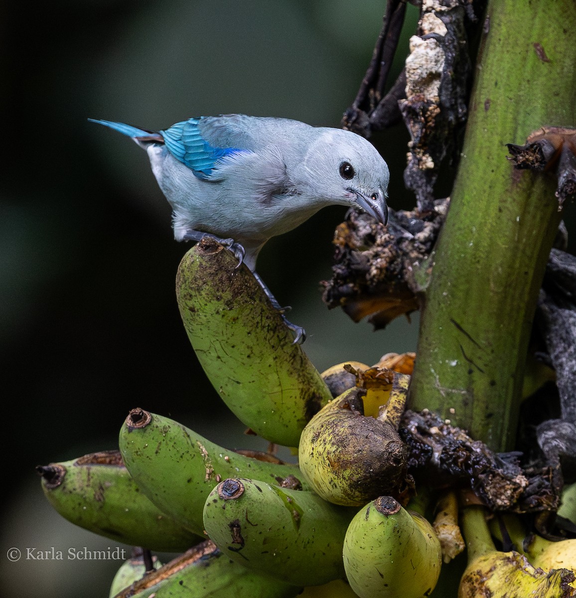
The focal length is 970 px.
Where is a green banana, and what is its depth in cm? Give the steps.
Position in the image: (245, 346)
Endpoints: (190, 250), (300, 435)
Apparent size = √((300 - 190)² + (435 - 250)²) = 215 px
True size ≈ 8.9 cm
Depth = focal length × true size / apparent size = 970 × 8.9 / 215 = 40.2 cm
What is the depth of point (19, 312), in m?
0.618
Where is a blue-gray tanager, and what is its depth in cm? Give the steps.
Position in the image: (257, 179)
Endpoints: (89, 119), (386, 183)
Apparent size = √((386 - 89)² + (183 - 119)²) = 304 px
True size ≈ 15.3 cm
Depth = focal length × true size / apparent size = 970 × 15.3 / 304 = 48.8 cm
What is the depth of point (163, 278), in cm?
65.9
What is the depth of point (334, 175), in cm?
45.2
